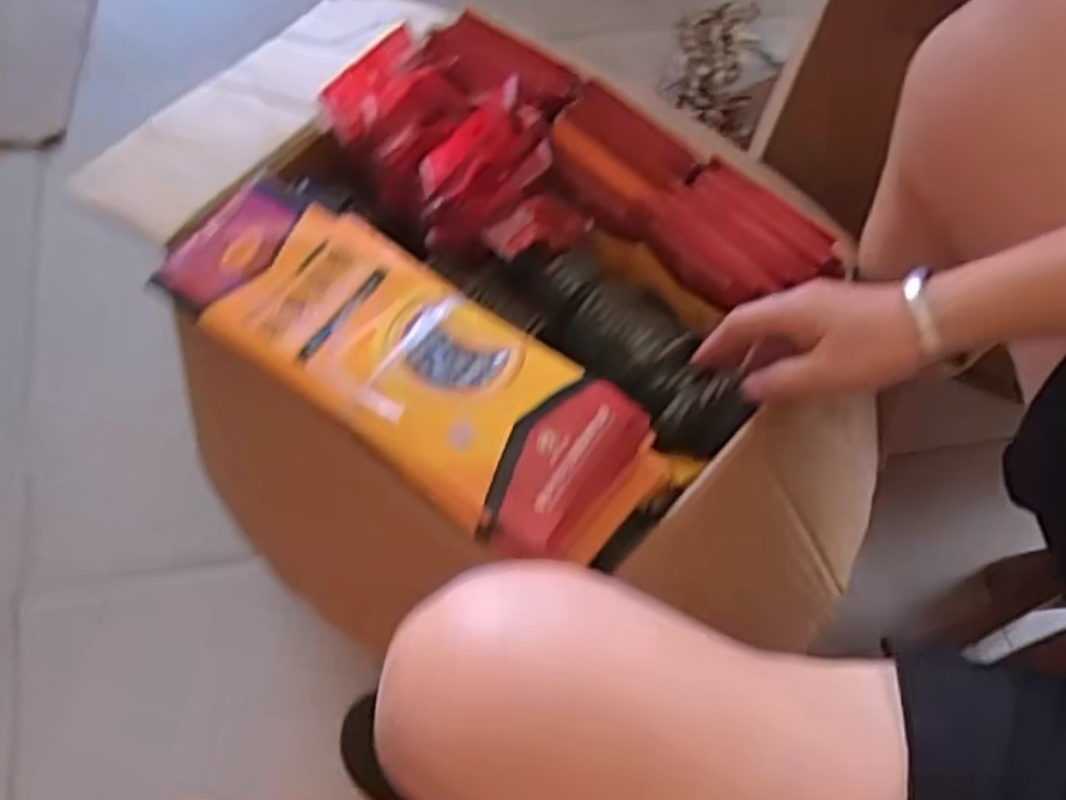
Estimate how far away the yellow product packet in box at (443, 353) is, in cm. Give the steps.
Edge pixels: (212, 215), (641, 536)
True size ~ 34.1 cm
Size in the image = sqrt((641 - 212)**2 + (536 - 215)**2) = 536 px
Focal length ~ 900 px
Distance from the camera = focal length * true size / size in the image = 900 * 34.1 / 536 = 57.3 cm
